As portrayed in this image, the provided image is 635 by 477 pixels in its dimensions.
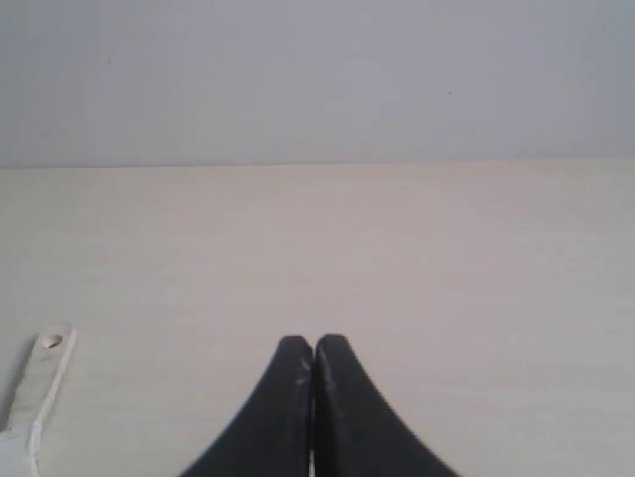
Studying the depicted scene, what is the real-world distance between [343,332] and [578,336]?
6.39 inches

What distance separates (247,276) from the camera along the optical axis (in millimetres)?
499

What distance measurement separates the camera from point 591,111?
0.638 m

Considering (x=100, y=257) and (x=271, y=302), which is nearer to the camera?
(x=271, y=302)

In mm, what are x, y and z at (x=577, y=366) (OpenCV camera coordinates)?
(170, 84, 401)

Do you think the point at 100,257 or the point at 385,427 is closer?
the point at 385,427

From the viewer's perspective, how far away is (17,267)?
52.4cm

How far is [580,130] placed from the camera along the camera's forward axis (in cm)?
65.1

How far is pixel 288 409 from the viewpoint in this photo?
3.50 inches

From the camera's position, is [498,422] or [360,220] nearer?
[498,422]

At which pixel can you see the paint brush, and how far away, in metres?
[27, 411], 0.378 metres

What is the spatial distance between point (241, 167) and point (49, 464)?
0.406 metres

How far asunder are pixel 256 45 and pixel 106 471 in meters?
0.436

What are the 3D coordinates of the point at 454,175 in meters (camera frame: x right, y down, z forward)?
(0.148, -0.068, 0.647)

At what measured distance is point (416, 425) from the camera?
1.190 ft

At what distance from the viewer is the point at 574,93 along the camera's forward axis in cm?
62.8

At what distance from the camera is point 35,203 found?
2.060ft

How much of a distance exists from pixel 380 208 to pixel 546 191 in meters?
0.171
